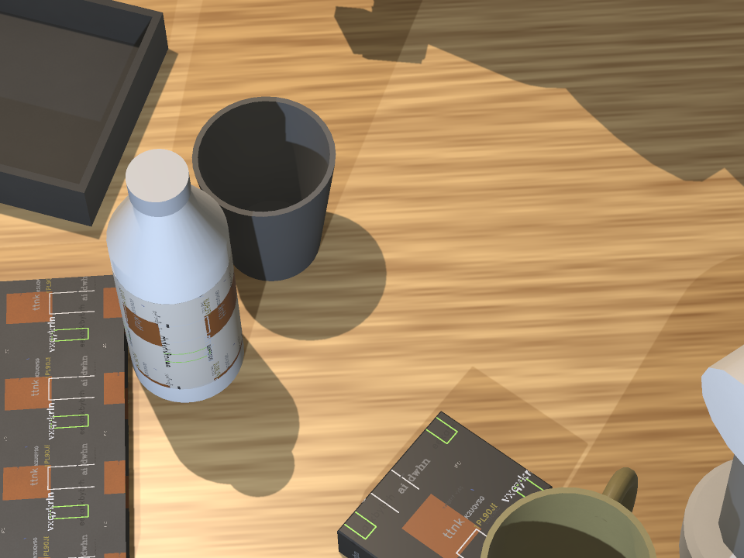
In camera coordinates, the cup at (268, 176) has a depth of 136 centimetres.
Relative to the camera, the box at (437, 497) sits at a depth of 125 centimetres.
The bottle at (175, 281) sits 121 centimetres from the camera.
The photo places point (483, 372) at a depth of 132 centimetres.
Between point (43, 25) and point (194, 252), the greater distance from the camera belongs to point (43, 25).
From the viewpoint of this photo, point (707, 380) is 111 centimetres away.
Relative to the camera, point (465, 359) sits at a depth of 132 centimetres.
